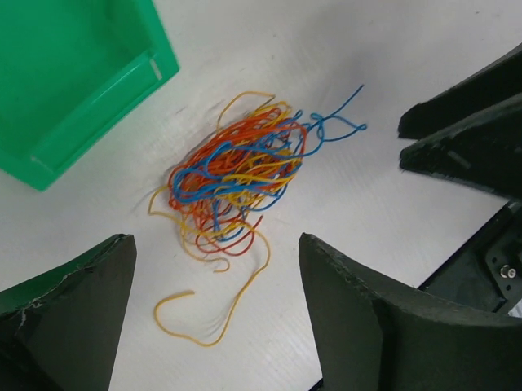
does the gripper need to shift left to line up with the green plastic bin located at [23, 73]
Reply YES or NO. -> YES
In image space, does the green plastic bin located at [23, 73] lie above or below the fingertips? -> Above.
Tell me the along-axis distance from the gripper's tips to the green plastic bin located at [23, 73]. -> 5 inches forward.
